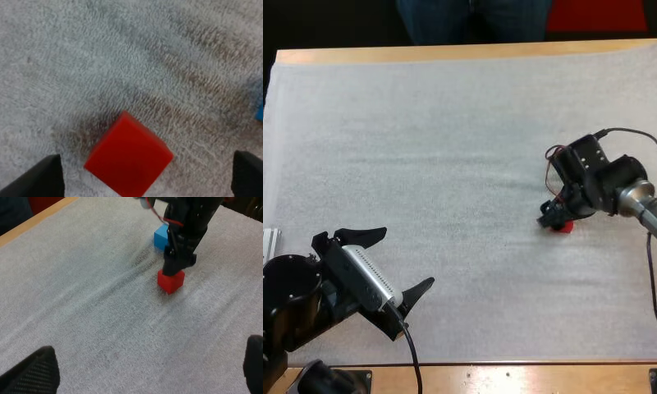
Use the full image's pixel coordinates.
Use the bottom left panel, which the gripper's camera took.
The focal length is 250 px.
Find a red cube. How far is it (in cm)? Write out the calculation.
Location: (170, 281)
Endpoints: (157, 281), (183, 283)
Size in pixels = sqrt((183 - 157)^2 + (283 - 281)^2) = 26 px
Real size ≈ 5.3 cm
Distance = focal length * real size / size in pixels = 250 * 5.3 / 26 = 51.0 cm
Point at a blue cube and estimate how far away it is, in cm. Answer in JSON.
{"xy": [160, 237], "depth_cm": 57.4}
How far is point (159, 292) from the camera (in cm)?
52.3
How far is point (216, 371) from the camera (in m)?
0.421
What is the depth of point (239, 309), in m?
0.489
